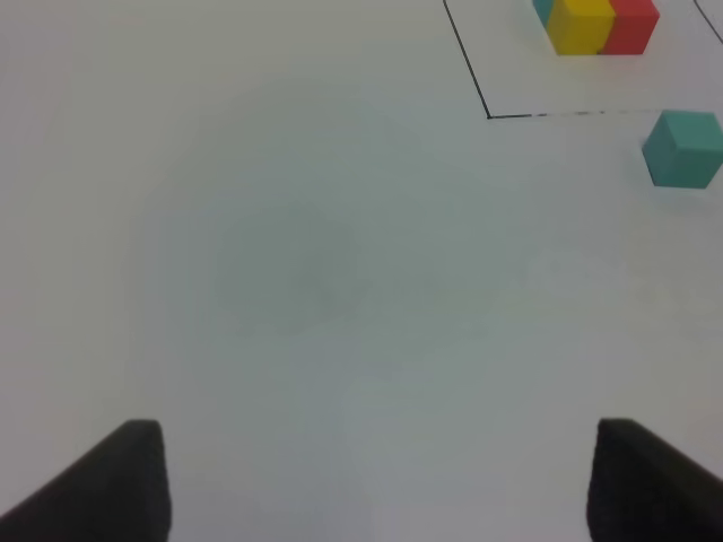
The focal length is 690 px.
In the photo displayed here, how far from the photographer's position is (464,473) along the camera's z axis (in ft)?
1.162

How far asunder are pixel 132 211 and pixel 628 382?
319 millimetres

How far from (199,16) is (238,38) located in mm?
44

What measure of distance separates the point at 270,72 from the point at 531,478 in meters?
0.354

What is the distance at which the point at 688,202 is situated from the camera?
1.580ft

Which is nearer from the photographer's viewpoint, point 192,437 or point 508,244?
point 192,437

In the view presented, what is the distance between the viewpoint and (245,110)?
0.509m

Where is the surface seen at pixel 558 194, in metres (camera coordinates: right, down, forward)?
(0.137, -0.051, 0.478)

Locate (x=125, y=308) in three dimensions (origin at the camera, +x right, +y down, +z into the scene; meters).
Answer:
(-0.136, 0.024, 0.401)

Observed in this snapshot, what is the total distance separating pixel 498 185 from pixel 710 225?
5.64 inches

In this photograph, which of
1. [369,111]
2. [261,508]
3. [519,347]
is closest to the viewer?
[261,508]

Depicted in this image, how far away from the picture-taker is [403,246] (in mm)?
442

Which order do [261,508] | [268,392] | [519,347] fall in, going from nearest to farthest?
[261,508], [268,392], [519,347]

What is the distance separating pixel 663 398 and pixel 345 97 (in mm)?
304

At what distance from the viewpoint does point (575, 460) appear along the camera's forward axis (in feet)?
1.188

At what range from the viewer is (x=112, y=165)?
46.7 centimetres

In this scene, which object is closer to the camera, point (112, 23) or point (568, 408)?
point (568, 408)

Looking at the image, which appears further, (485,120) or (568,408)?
(485,120)

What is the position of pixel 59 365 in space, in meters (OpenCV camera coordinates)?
(-0.163, 0.053, 0.376)

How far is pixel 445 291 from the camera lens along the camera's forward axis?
0.423 metres

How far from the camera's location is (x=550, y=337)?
408 millimetres

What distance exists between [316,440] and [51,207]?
0.232m

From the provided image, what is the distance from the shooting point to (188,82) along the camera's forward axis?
0.523 m
